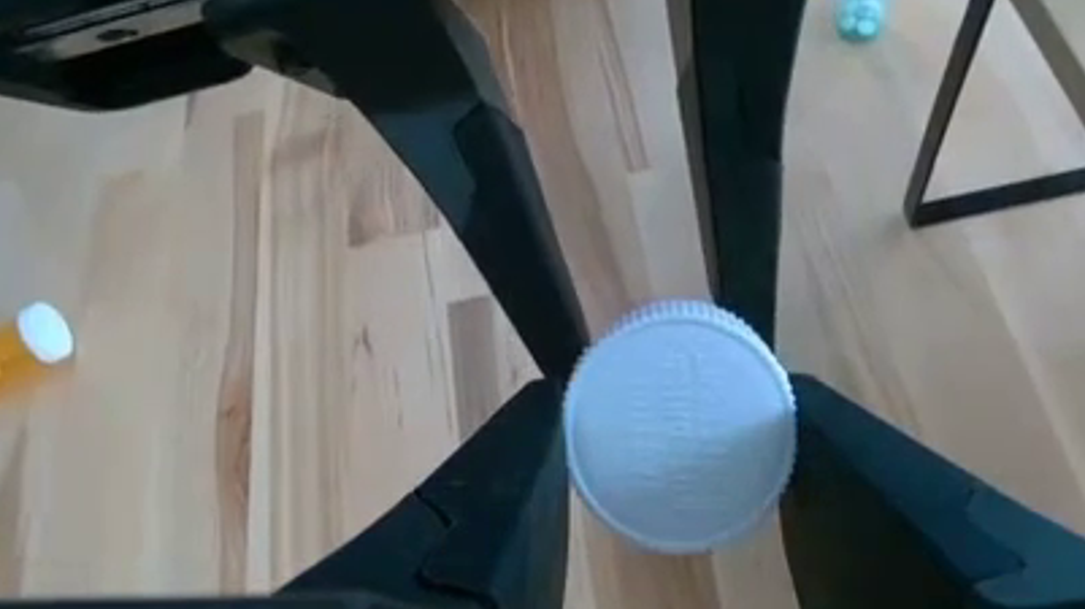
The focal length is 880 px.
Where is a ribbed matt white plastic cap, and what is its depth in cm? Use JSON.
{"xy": [680, 426], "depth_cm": 9.4}
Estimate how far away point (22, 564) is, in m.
0.346
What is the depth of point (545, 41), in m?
0.450
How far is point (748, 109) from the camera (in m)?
0.136
